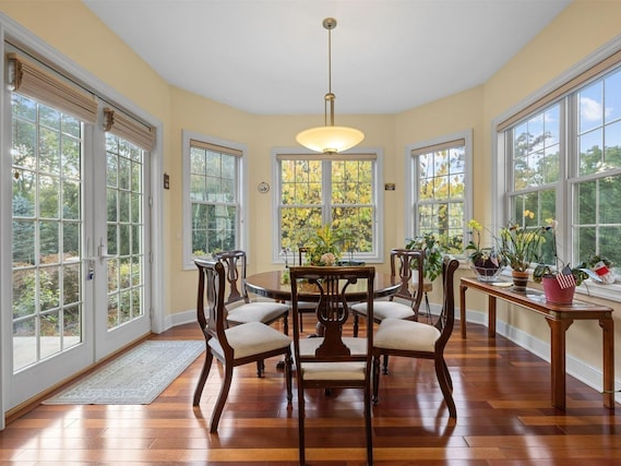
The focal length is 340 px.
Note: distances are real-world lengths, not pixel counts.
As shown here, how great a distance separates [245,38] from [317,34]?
65cm

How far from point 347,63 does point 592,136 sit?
88.5 inches

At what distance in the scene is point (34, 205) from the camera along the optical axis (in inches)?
95.3

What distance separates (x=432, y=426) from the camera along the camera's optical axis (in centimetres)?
196

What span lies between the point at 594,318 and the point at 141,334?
12.8ft

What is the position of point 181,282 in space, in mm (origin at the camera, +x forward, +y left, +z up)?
(4244, 1555, -596)

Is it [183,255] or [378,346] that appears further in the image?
[183,255]

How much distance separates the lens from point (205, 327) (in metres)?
2.29

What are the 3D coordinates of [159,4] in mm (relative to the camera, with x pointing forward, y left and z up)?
(2696, 1152, 1752)

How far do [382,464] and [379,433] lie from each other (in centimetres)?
25

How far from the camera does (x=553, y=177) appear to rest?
2917 mm

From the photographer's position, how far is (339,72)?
145 inches

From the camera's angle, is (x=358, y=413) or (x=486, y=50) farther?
(x=486, y=50)

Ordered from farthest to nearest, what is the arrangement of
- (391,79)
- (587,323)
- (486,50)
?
(391,79)
(486,50)
(587,323)

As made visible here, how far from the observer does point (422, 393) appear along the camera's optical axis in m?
2.37

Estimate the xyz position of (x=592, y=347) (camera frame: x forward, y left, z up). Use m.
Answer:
(2.45, -2.08, -0.84)

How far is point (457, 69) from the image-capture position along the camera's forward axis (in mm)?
3608

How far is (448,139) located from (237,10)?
9.36 ft

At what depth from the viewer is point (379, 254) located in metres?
4.87

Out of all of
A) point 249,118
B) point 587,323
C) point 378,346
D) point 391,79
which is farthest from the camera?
point 249,118

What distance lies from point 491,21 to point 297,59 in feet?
5.75

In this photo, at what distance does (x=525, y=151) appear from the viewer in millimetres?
3382
